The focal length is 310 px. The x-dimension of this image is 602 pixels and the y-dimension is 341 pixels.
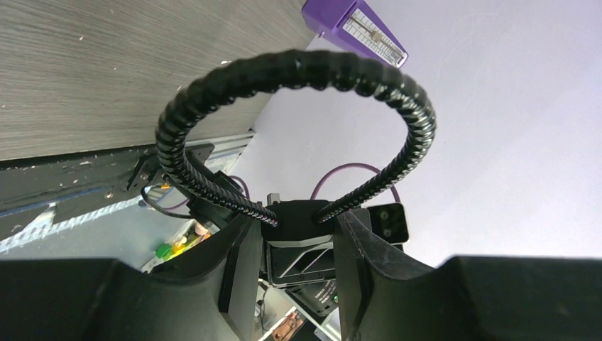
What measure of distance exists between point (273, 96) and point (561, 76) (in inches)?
25.15

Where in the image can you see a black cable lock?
(301, 213)

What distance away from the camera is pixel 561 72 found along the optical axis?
2.091 feet

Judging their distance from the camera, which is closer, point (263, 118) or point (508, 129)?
point (508, 129)

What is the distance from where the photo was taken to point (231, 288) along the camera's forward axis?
3.01 inches

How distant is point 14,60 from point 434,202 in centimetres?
77.5

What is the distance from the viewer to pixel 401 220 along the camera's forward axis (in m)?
0.322

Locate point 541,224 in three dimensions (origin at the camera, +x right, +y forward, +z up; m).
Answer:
(0.561, 0.708, -0.125)

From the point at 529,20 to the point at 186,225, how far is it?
97.6 cm

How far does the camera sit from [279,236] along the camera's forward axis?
13.6cm

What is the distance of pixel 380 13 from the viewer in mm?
699

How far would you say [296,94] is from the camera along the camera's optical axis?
779 mm

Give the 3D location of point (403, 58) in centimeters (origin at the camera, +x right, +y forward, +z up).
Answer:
(18.6, 55.4, 20.4)

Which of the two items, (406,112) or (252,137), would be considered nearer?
(406,112)

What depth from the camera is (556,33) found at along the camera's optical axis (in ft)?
2.058

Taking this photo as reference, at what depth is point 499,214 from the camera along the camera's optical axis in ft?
2.380

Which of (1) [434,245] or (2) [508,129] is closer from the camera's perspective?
(2) [508,129]

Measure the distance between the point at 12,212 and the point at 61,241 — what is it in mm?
127
